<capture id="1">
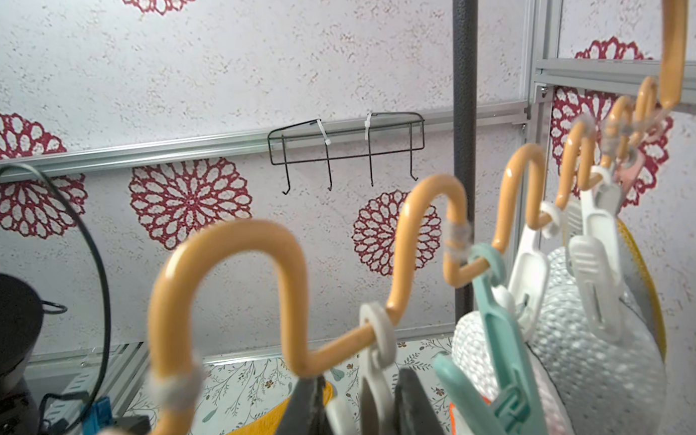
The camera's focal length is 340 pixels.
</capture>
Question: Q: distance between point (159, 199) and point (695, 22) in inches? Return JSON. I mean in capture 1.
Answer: {"result_in": 29.1}

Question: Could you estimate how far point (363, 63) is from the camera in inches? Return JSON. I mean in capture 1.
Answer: {"result_in": 20.5}

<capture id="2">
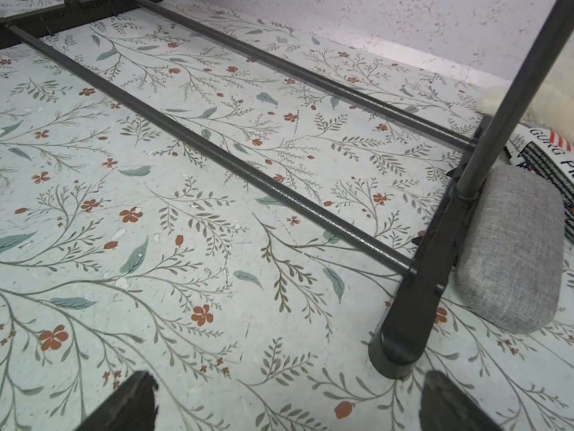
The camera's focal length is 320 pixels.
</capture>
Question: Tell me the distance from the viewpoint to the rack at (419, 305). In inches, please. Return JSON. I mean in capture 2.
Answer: {"result_in": 8.2}

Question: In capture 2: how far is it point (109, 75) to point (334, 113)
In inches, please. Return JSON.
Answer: {"result_in": 11.2}

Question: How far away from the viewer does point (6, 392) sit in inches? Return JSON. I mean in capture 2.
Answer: {"result_in": 7.1}

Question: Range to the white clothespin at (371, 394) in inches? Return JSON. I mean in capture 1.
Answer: {"result_in": 3.3}

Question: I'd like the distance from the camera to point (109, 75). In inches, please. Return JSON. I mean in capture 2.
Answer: {"result_in": 15.8}

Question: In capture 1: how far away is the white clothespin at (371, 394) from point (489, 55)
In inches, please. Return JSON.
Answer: {"result_in": 22.1}

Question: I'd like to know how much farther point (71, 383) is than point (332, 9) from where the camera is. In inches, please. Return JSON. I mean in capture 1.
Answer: {"result_in": 6.2}

